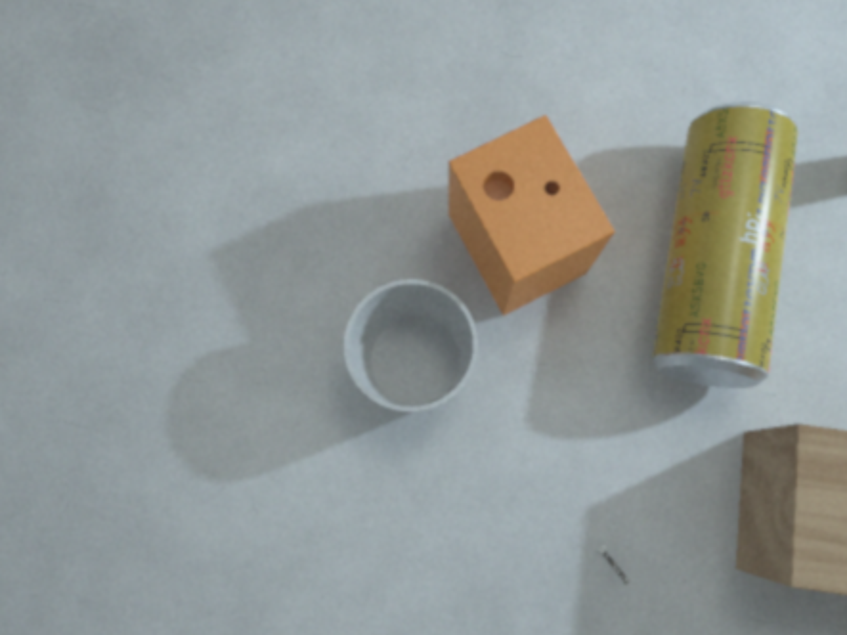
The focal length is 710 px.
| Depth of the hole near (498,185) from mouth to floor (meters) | 0.010 |
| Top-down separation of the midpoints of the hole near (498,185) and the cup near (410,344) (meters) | 0.079 |
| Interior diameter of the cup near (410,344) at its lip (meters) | 0.057 |
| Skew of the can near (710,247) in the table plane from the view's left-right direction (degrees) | 78 |
